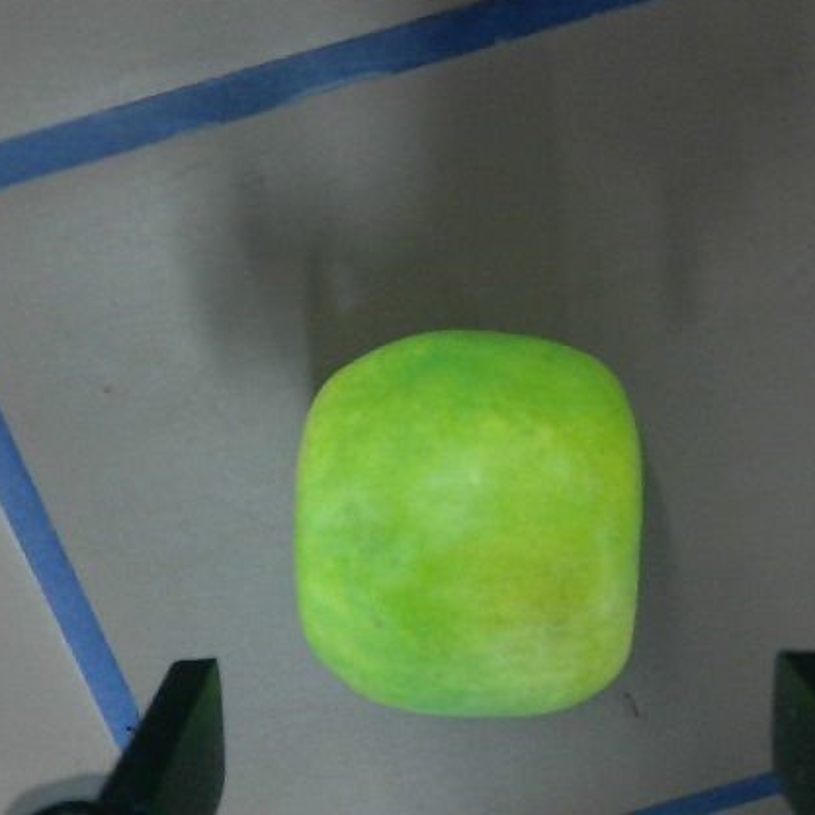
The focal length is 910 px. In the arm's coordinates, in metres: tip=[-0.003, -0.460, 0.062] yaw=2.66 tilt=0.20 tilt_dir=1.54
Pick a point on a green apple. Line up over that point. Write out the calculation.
Green apple: at (470, 503)
Where the gripper would land: (484, 646)
Error right in the image ≈ -0.002 m
Error up in the image ≈ 0.027 m
Image right, in the arm's axes = (cos(yaw), sin(yaw)) = (cos(2.66), sin(2.66)) = (-0.886, 0.463)
Image up, in the arm's axes = (-sin(yaw), cos(yaw)) = (-0.463, -0.886)
Move = error right · image right + error up · image up = -0.002 · (-0.886, 0.463) + 0.027 · (-0.463, -0.886) = (-0.011, -0.025) m
New position = tip + move = (-0.003, -0.460) + (-0.011, -0.025) = (-0.014, -0.485) m
Length of the move = √((-0.011)² + (-0.025)²) = 0.027 m
Already lined up (within 0.02 m)? 0.027 ≥ 0.02, so no
